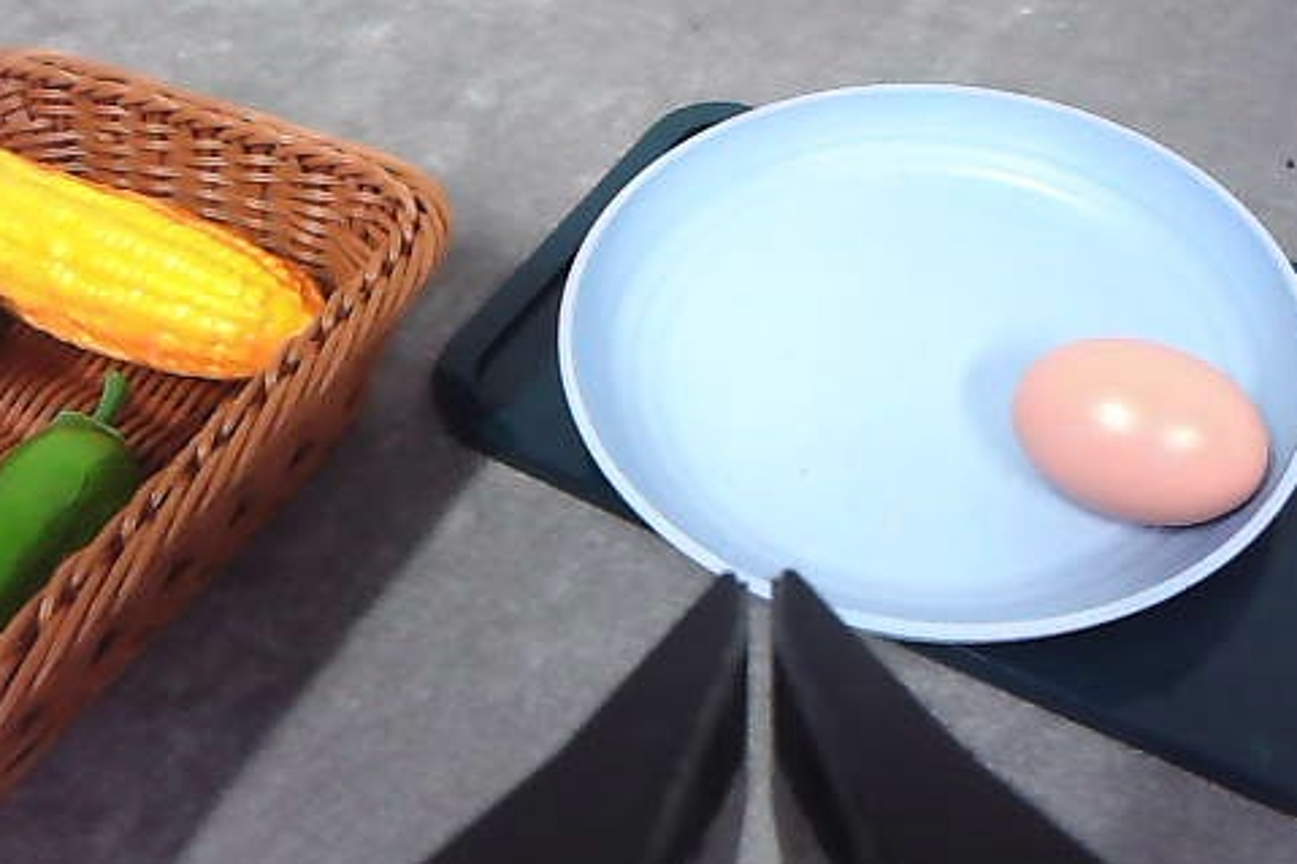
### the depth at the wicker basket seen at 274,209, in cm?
35.6 cm.

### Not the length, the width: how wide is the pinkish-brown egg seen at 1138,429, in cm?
5.7 cm.

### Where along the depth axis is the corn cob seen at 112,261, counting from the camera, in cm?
32.5 cm.

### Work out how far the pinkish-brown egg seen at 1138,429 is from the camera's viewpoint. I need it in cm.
28.2 cm.

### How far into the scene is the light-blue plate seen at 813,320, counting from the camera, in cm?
35.6 cm.

